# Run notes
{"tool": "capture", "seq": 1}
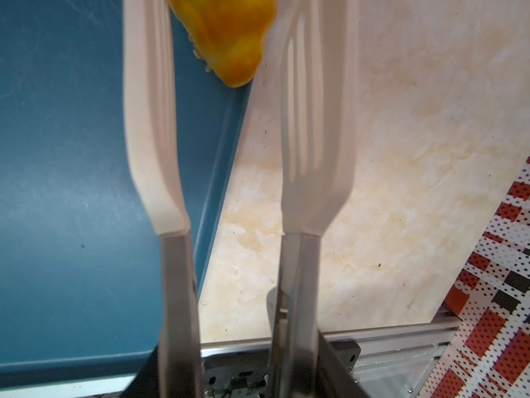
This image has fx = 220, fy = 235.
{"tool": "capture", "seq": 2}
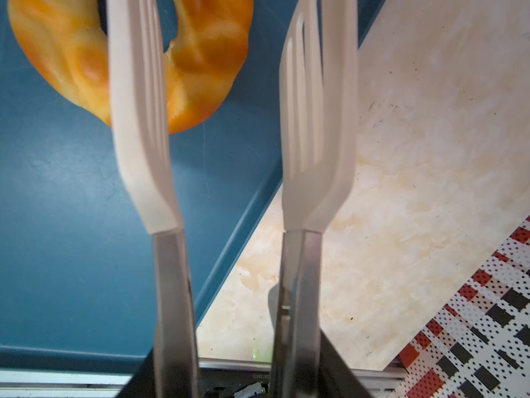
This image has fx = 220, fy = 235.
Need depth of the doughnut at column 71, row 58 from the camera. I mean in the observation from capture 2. Approximately 9.3 cm.
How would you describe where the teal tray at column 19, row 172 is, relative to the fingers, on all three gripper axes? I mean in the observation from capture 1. Estimate: 12.0 cm to the left, 4.2 cm up and 5.4 cm forward.
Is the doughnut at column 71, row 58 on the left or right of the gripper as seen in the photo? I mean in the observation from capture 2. I'd say left.
